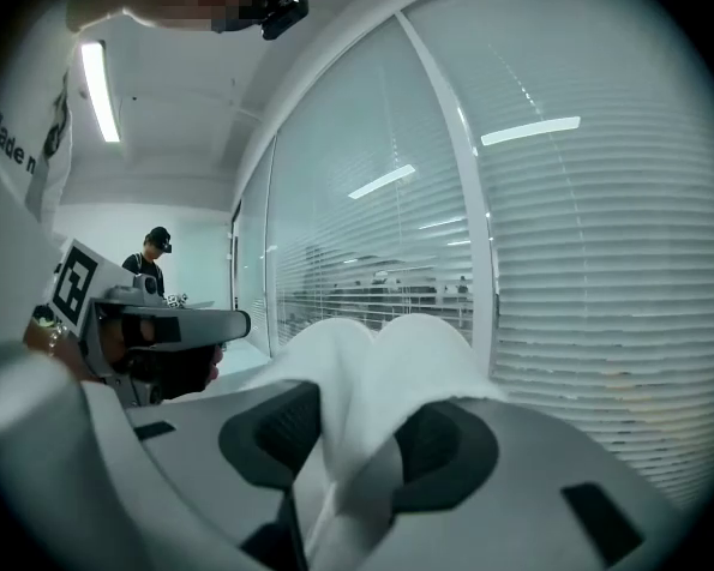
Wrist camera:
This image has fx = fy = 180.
In this picture, how far from the camera is point column 474, row 305, in cm? A rough figure will do. Just the number.
27
In this picture, how far from the camera is point column 455, row 280, in cm? A rough figure will do. Just the number.
31
In this picture, how far from the camera is point column 255, row 305, in cm? A rough figure will do. Just the number.
122
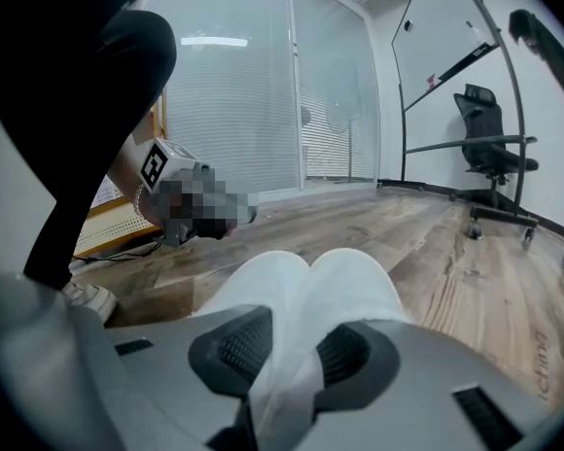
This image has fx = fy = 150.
In this picture, how far from the camera is point column 345, row 117, in cm? A rough figure will do. Just the number.
103
In this picture, how far from the camera is point column 240, row 241, in cm? A rough figure will do. Just the number.
41
In this picture, how far from the camera is point column 177, row 260, in cm? A rough figure will do. Just the number.
34
